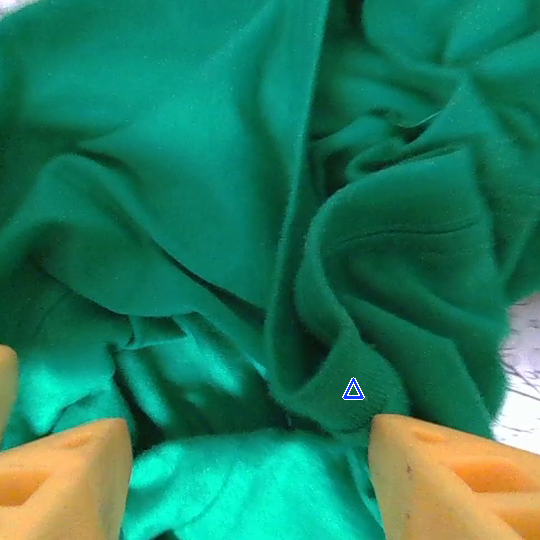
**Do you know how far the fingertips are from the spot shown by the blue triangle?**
about 1.1 inches

